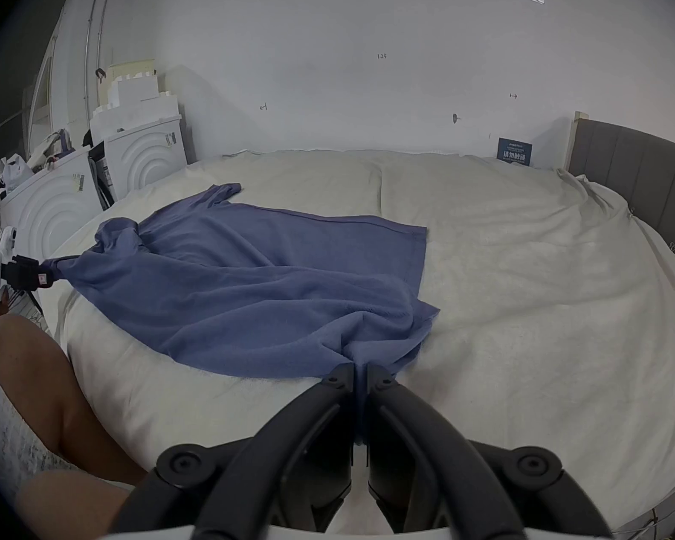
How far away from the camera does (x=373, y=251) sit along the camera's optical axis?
1.013ft

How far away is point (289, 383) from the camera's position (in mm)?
171

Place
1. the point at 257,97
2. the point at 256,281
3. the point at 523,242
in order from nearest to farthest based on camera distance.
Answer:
the point at 256,281, the point at 523,242, the point at 257,97

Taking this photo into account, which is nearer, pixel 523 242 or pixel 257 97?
pixel 523 242

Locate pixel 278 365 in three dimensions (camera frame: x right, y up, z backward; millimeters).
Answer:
(-46, -72, -173)

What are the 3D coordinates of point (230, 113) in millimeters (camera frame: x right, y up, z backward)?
(-653, 905, -1152)

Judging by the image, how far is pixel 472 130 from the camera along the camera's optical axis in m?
0.857

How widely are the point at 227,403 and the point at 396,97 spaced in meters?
1.185

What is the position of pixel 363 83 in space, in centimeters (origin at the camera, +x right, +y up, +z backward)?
(9.5, 84.9, -88.9)

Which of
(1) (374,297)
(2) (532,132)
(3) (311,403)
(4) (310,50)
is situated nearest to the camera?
(3) (311,403)

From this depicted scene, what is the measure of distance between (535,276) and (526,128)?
1.009 meters

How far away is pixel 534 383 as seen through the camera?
0.469ft

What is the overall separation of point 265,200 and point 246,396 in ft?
1.434

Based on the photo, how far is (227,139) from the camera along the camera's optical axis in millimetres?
1262

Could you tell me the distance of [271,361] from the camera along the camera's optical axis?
174 millimetres

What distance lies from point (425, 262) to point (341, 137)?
3.322ft

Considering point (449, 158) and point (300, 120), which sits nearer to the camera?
point (449, 158)

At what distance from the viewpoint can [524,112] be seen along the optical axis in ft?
2.317

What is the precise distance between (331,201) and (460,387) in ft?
1.321

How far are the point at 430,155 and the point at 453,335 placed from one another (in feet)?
2.871

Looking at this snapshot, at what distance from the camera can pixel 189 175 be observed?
900mm

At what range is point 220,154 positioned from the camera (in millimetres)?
1228
